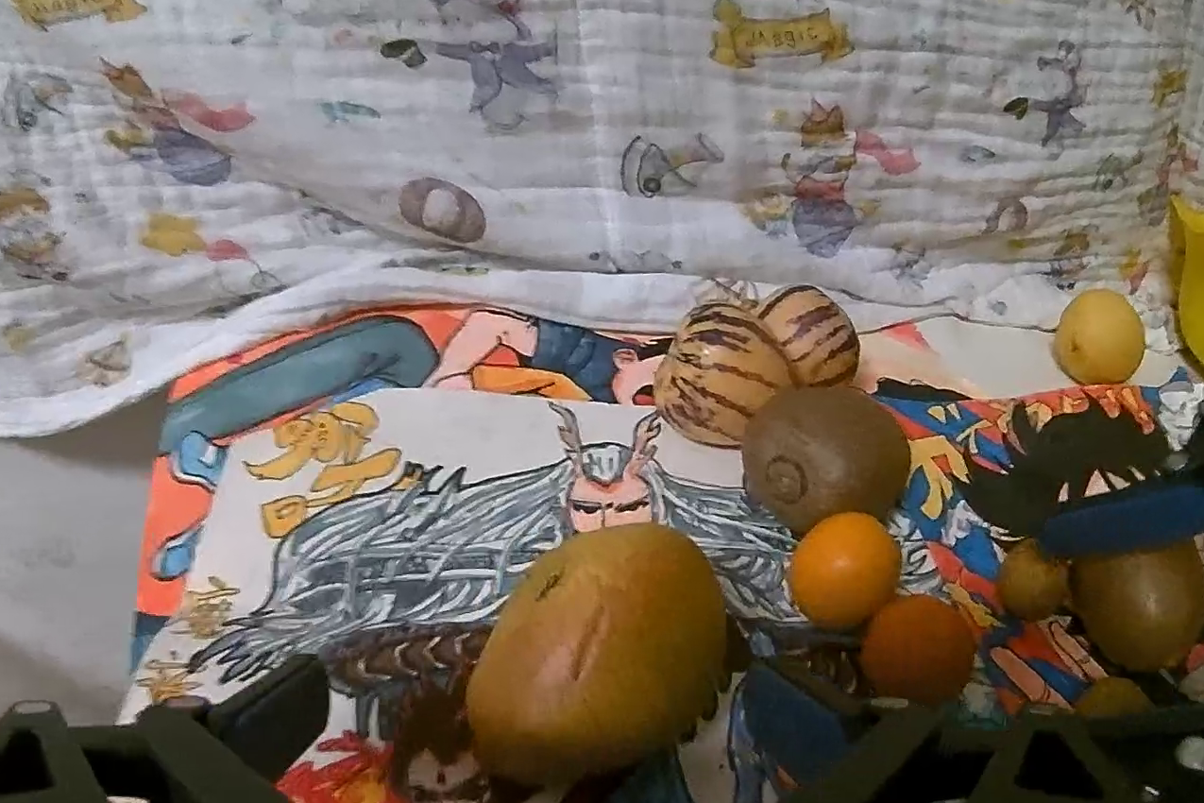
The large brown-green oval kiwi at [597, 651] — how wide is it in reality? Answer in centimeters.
6.2 centimeters

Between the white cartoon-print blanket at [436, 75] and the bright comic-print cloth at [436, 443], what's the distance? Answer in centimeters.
15.3 centimeters

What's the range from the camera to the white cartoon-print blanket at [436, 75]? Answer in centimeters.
24.9 centimeters

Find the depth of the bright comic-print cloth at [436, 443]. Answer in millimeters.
255 millimeters

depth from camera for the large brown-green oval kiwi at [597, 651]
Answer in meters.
0.144 meters

